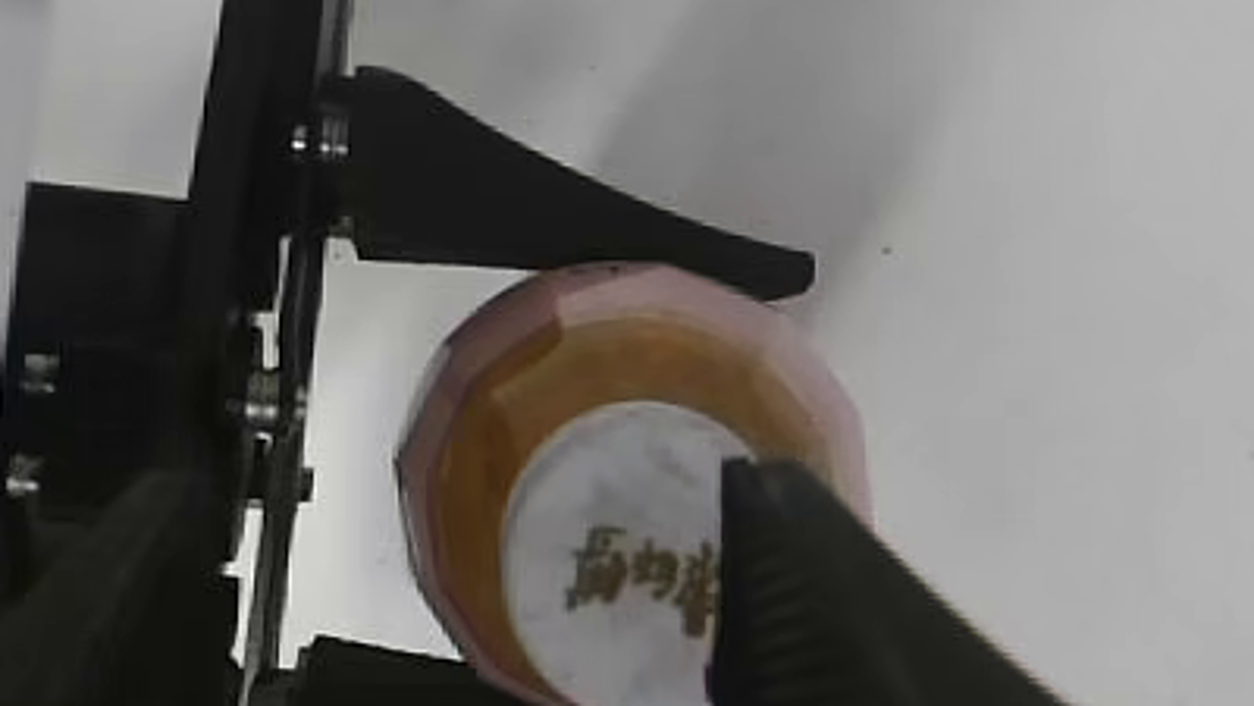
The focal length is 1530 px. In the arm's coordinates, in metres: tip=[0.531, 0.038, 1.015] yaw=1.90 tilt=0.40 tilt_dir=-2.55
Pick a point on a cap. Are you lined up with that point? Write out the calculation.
Cap: at (641, 575)
Where the gripper would land: (491, 517)
Gap right in the image ~ 0.014 m
Gap up in the image ~ -0.005 m
Image right, in the arm's axes = (cos(yaw), sin(yaw)) = (cos(1.90), sin(1.90)) = (-0.323, 0.946)
Image up, in the arm's axes = (-sin(yaw), cos(yaw)) = (-0.946, -0.323)
Move = gap right * image right + gap up * image up = 0.014 * (-0.323, 0.946) + (-0.005) * (-0.946, -0.323) = (0.000, 0.015) m
Goal = tip + move = (0.531, 0.038) + (0.000, 0.015) = (0.531, 0.053) m
Distance to move = sqrt(0.000**2 + 0.015**2) = 0.015 m
Lined up (within 0.02 m)? 0.015 < 0.02, so yes
